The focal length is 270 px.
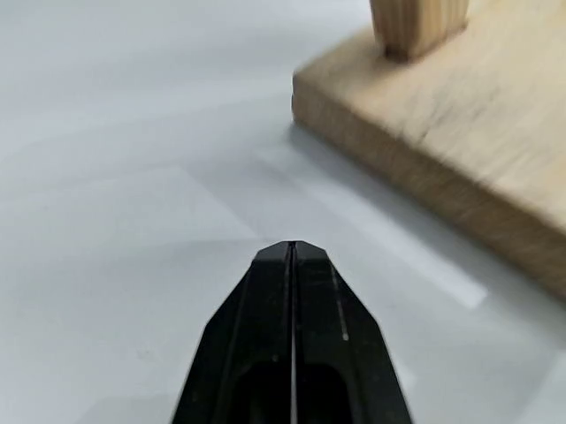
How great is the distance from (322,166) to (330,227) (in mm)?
32

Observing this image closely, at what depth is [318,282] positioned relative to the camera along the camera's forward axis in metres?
0.066

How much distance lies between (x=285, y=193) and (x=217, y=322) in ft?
0.240

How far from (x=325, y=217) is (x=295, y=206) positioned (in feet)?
0.046

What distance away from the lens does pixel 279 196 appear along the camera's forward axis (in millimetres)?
121

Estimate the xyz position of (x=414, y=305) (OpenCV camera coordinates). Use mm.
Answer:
(45, 26, 95)

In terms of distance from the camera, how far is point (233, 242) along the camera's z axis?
0.375ft

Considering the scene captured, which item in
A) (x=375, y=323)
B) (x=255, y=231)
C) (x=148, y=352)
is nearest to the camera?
(x=375, y=323)

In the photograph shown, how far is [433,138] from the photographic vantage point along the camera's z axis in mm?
102

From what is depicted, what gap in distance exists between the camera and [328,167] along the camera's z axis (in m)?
0.126

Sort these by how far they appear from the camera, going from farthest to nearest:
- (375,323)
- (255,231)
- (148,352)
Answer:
(255,231) > (148,352) > (375,323)

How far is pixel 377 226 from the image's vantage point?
0.109 metres

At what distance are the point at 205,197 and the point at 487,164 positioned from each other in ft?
0.371

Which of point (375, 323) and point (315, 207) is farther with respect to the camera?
point (315, 207)

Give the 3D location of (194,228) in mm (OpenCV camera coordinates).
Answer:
(-42, -1, 119)

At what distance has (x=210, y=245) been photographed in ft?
0.375

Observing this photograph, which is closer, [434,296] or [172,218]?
[434,296]

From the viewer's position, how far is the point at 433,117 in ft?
0.349

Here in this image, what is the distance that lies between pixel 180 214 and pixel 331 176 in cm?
7.1

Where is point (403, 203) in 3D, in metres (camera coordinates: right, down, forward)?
(0.049, -0.012, 0.114)

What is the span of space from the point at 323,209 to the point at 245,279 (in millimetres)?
58

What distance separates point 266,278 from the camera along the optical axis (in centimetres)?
6.8
